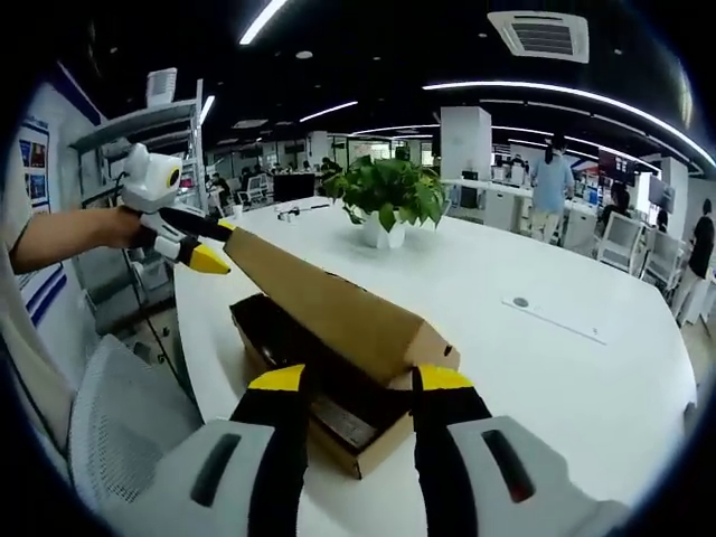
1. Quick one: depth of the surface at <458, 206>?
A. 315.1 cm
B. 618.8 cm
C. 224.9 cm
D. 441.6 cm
D
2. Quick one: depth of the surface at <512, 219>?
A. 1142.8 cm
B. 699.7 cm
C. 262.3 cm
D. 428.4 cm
C
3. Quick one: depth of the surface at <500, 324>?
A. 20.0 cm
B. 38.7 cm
B
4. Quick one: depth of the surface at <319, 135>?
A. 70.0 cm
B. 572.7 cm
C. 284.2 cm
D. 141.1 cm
B
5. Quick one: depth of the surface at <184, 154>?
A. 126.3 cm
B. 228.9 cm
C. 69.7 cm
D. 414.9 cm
B
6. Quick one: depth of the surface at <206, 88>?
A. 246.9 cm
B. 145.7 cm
A
